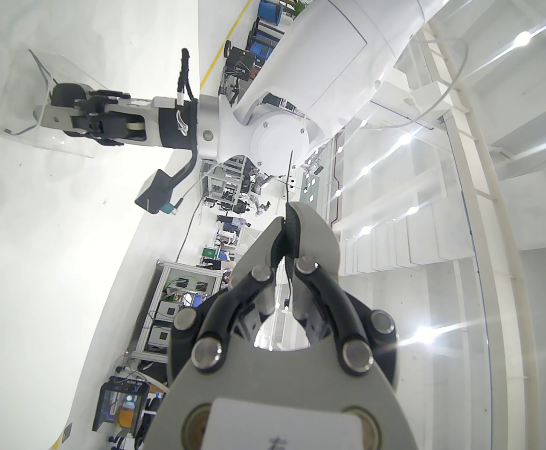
Along the viewing axis, pixel <115, 395> lies beyond pixel <238, 116> by 1846 millimeters.
Measured point to point, pixel <238, 116> and pixel <175, 104> are 69 millimeters apart.
Pixel <276, 142> appears at a camera distance of 239 millimeters.
The range from the camera to pixel <150, 319> is 2832 millimeters.
The z-distance from the camera to pixel <175, 104> is 213 millimeters.
In camera coordinates, pixel <281, 59> has a depth of 200 millimeters.
The distance between the camera and pixel <119, 7> comes out to 253 millimeters.
